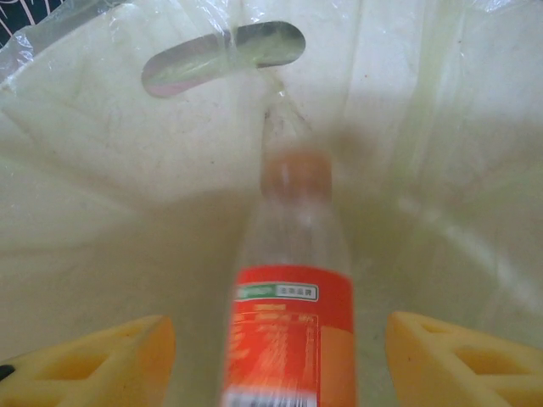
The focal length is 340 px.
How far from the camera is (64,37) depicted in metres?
0.141

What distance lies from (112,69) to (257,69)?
0.234 feet

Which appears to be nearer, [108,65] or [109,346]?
[109,346]

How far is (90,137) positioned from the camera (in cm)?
16.7

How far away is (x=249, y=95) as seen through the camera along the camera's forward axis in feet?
0.625

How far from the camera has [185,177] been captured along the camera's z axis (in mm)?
208

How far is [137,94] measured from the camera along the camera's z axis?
17.0cm

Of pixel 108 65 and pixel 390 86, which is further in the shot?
pixel 390 86

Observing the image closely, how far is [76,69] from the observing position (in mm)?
147

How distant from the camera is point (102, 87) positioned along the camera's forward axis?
0.158 metres

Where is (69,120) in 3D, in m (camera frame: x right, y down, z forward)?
(-0.095, -0.041, 0.158)

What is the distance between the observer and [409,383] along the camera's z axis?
0.078 metres

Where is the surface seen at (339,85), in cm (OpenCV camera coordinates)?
(3.7, -6.5, 17.9)

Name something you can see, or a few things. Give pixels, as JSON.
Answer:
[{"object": "orange label", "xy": [288, 340]}]

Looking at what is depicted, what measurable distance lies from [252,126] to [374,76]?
0.076m

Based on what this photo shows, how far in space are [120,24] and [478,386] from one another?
0.177m

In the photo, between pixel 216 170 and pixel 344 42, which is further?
pixel 216 170
